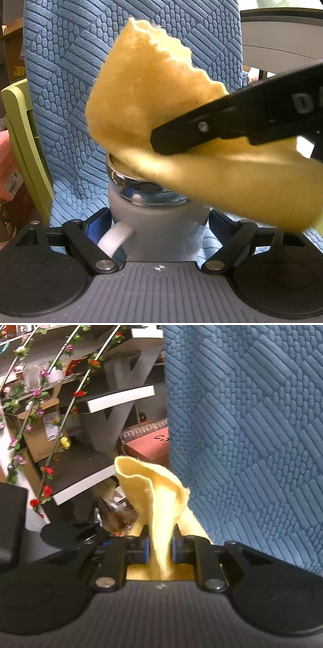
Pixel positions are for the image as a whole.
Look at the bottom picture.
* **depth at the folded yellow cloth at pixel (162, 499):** 119 millimeters
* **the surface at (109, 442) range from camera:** 867 millimeters
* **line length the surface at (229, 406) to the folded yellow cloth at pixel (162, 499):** 183 millimeters
